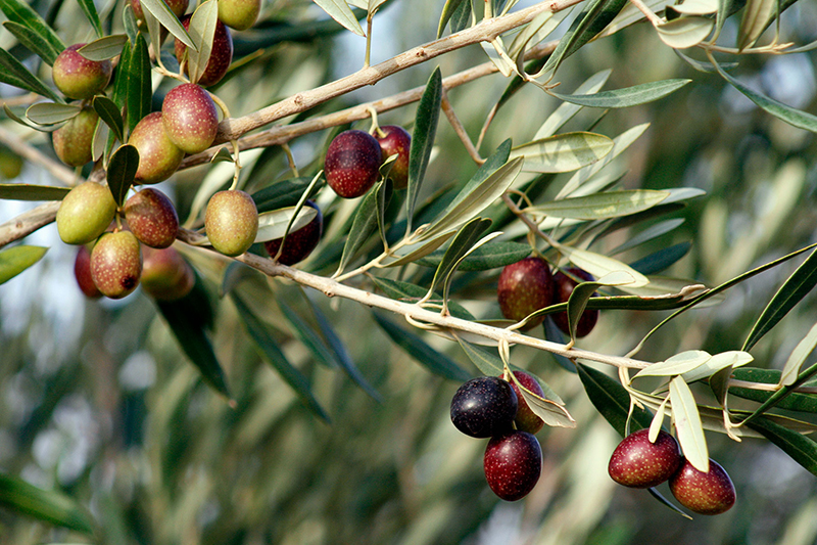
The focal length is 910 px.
Operator: I'd like to know the width of the ripe purple olive at (x=644, y=459).
Robot: Maybe 1.4 cm.
Operator: what length is the narrow green leaf at (x=423, y=139)
Robot: My estimate is 4.7 cm.
Operator: Please tell me how long the cluster of olives at (x=672, y=469) is.
Robot: Roughly 3.2 cm.
Operator: Jaw opening for the pale green leaf at (x=563, y=151)?
Robot: I'd put it at 1.1 cm.
